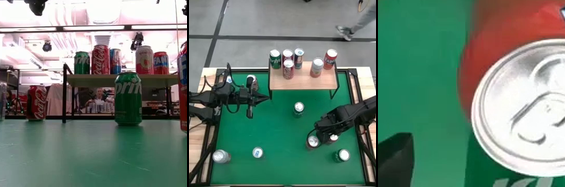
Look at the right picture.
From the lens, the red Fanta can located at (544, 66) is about 11.1 centimetres away.
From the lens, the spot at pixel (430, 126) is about 27.8 centimetres away.
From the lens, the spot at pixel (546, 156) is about 12.9 centimetres away.
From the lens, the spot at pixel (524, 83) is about 11.5 centimetres away.
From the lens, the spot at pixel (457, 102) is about 26.5 centimetres away.
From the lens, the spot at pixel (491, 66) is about 11.4 centimetres away.
